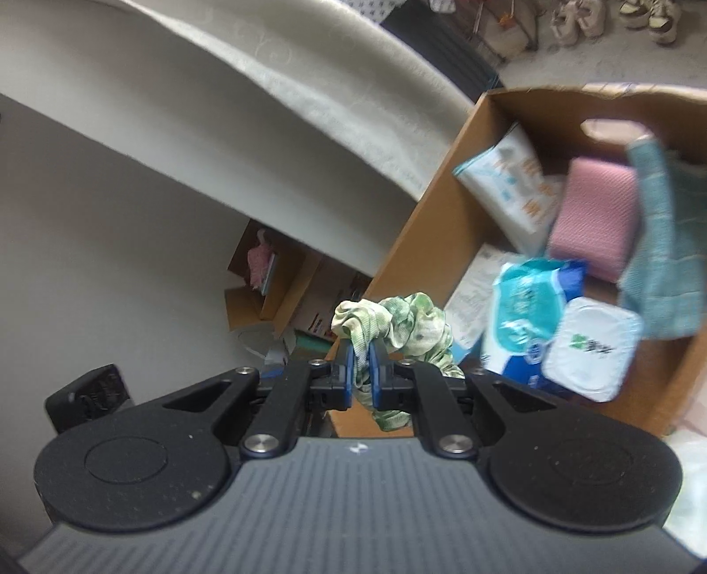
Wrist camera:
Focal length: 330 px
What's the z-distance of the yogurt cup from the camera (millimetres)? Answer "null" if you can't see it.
approx. 195 millimetres
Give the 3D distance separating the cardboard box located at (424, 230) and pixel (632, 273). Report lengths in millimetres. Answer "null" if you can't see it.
approx. 222 millimetres
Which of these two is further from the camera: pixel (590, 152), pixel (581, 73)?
pixel (581, 73)
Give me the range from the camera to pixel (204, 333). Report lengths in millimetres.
approx. 1394 millimetres
